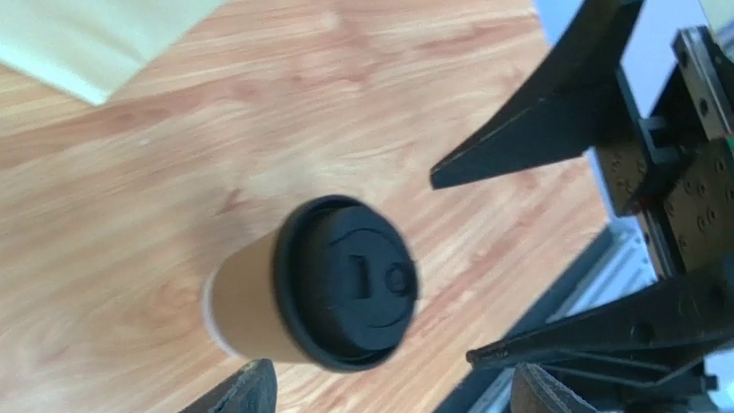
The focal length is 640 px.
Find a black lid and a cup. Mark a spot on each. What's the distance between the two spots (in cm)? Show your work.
Black lid: pixel (345, 275), depth ≈ 29.9 cm
Cup: pixel (310, 294), depth ≈ 29.4 cm
Offset in the image plane ≈ 1.8 cm
Depth offset = 29.9 - 29.4 = 0.5 cm
Total distance = sqrt(offset in the image plane^2 + depth offset^2) = sqrt(1.8^2 + 0.5^2) = 1.9 cm
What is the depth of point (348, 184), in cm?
46.1
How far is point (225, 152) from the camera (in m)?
0.388
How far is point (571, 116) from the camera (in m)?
0.274
